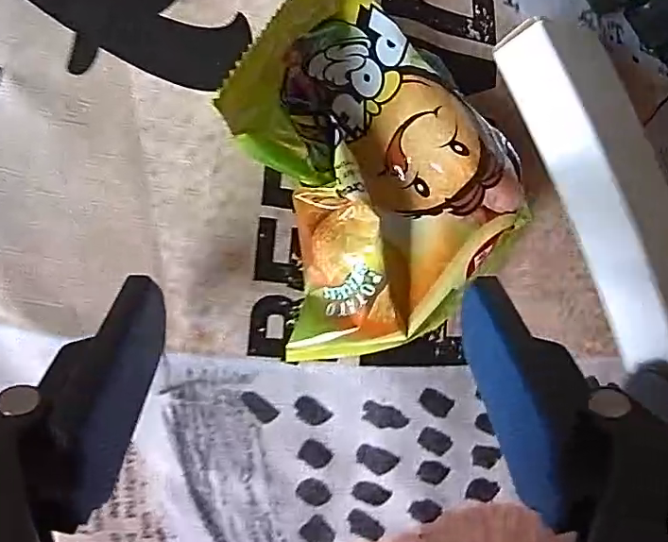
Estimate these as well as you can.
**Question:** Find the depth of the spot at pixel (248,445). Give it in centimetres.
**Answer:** Depth: 14.0 cm.

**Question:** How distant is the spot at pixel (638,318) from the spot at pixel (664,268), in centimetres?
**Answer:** 1.6 cm

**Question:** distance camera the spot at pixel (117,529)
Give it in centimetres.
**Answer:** The camera is 12.8 cm from the spot at pixel (117,529).

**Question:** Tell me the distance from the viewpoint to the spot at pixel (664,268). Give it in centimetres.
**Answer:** 14.1 cm.

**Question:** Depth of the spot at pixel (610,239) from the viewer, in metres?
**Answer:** It's about 0.137 m away.

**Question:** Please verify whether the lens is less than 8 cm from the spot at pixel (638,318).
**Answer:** No

